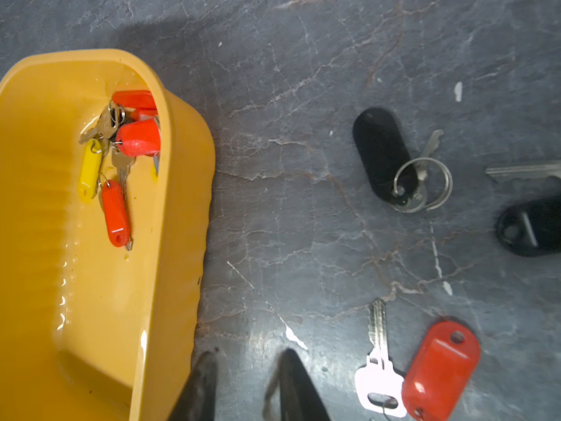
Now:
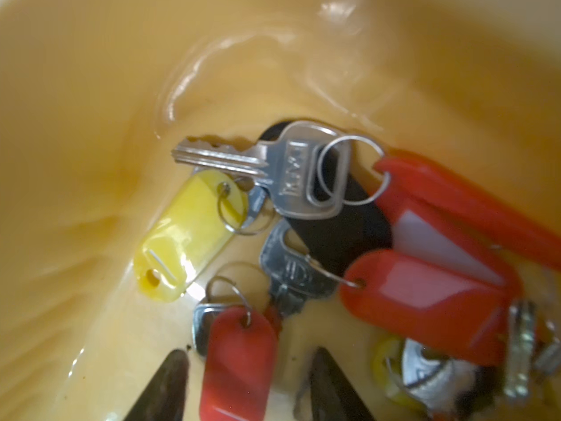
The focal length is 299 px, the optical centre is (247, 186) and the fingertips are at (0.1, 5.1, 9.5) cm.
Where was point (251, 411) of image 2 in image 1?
[123, 223]
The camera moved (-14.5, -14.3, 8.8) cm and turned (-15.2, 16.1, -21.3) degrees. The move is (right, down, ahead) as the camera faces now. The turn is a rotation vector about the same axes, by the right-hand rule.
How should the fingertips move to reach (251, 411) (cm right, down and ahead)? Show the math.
Same point in image 1: (123, 223)
Lens distortion: small
Without the rotation = (123, 223) rotated by (15.2, -16.1, 21.3) degrees = (14, 68)
Shift in y = 68 - 411 = -343 px
Pixels from centre = 68 - 186 = -118 px
Depth = (focal length * move down - pixels from centre * move ahead) / shift = (299 * (-14.3) - (-118) * 8.8) / (-343) = (-4275.7 - (-1038.4)) / (-343) = -3237.3 / (-343) = 9.4 cm
Right of the camera: about 0.1 cm
Down from the camera: about 6.6 cm
From the fingertips = (right, down, depth) - fingertips = (0.1, 6.6, 9.4) - (0.1, 5.1, 9.5) = (0.0, 1.5, -0.1) cm
Between the fingers? maybe
